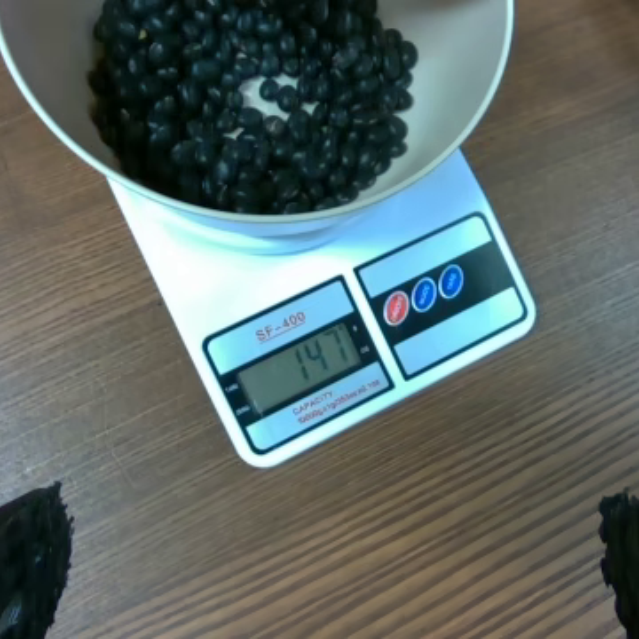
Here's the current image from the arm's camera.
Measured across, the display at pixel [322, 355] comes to 0.019 meters.
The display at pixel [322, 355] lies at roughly 0.255 meters from the camera.
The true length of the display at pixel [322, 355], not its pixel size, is 0.051 meters.
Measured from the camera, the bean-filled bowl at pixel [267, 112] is 0.242 meters away.
